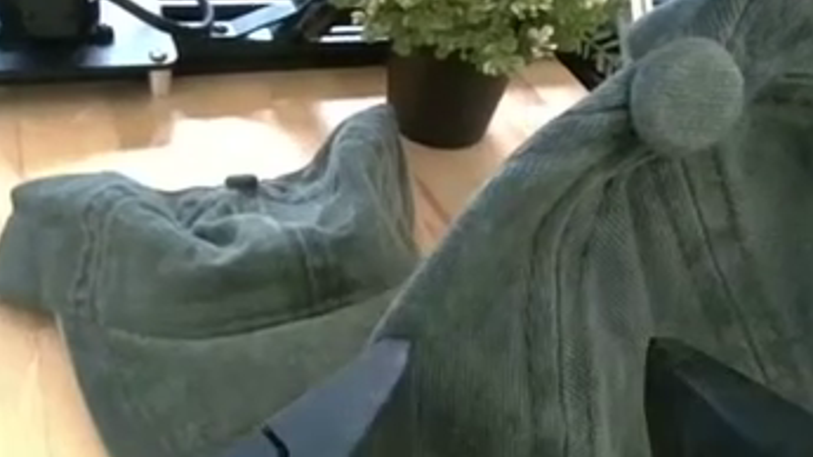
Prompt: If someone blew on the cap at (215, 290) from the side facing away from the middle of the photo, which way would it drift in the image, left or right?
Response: right

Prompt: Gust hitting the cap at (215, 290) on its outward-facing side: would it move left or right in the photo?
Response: right

